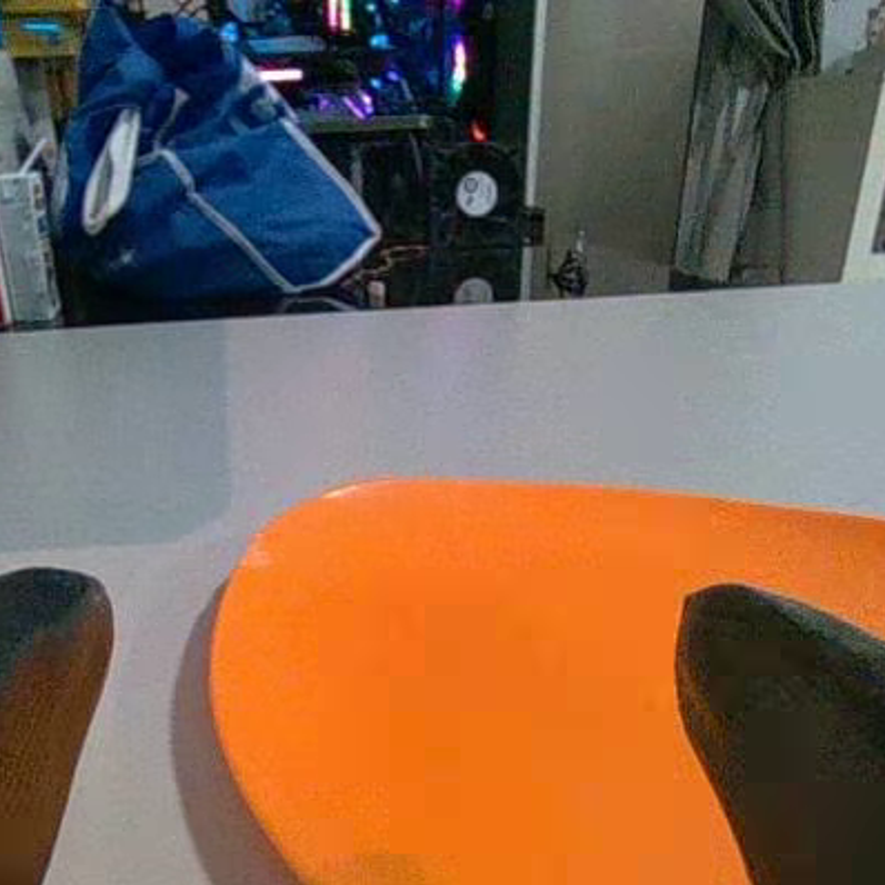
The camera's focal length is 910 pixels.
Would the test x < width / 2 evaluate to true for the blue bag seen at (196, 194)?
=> Yes
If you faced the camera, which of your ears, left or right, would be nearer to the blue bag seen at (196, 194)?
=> Right
